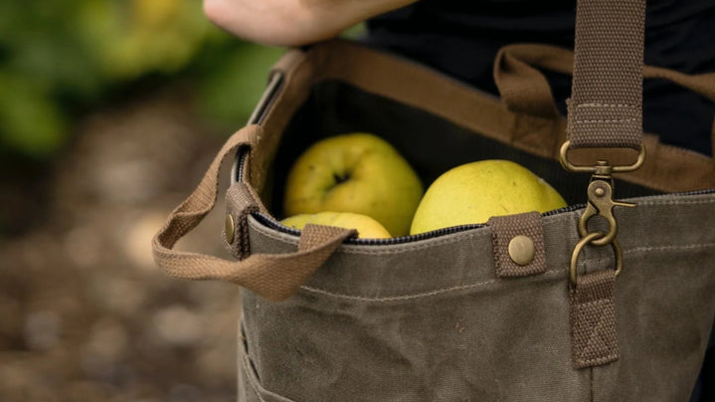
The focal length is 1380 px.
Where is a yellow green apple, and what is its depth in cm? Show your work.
Pixel: (482, 196)
Edges: (417, 208), (548, 184)
Span in pixels = sqrt((548 - 417)**2 + (208 - 184)**2) = 133 px
Actual span ~ 7.4 cm
Distance = focal length * actual span / span in pixels = 1380 * 7.4 / 133 = 76.8 cm
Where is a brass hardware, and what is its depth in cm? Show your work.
Pixel: (599, 209)
Edges: (575, 286), (605, 160)
Span in pixels = sqrt((605 - 575)**2 + (286 - 160)**2) = 130 px
Actual span ~ 6.5 cm
Distance = focal length * actual span / span in pixels = 1380 * 6.5 / 130 = 69.0 cm
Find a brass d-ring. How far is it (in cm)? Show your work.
Pixel: (585, 244)
Edges: (569, 262), (621, 247)
Span in pixels = sqrt((621 - 569)**2 + (262 - 247)**2) = 54 px
Actual span ~ 2.7 cm
Distance = focal length * actual span / span in pixels = 1380 * 2.7 / 54 = 69.0 cm
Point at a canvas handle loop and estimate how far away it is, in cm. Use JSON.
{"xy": [562, 61], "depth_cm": 82.1}
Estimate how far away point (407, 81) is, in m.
0.876
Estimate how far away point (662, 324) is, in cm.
74.2
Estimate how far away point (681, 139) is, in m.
0.834
